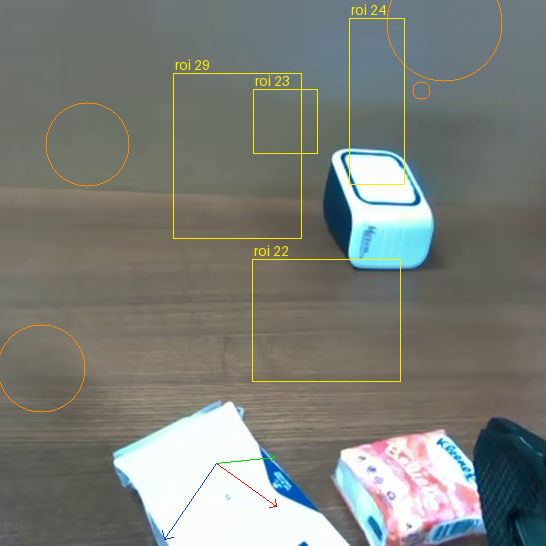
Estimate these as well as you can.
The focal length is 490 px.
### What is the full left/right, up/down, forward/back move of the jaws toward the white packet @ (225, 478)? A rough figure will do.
For the jaws to reach the white packet @ (225, 478), they need to travel 0 cm to the right, 13 cm down and 11 cm forward.

